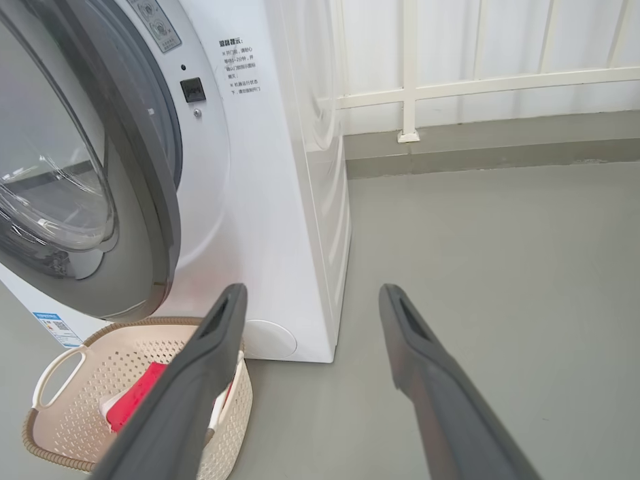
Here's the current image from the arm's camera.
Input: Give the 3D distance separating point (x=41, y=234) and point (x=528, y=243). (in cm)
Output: 98.6
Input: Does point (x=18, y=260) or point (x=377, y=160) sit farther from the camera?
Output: point (x=377, y=160)
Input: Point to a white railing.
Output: (x=479, y=81)
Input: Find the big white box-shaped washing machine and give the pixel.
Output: (x=262, y=198)
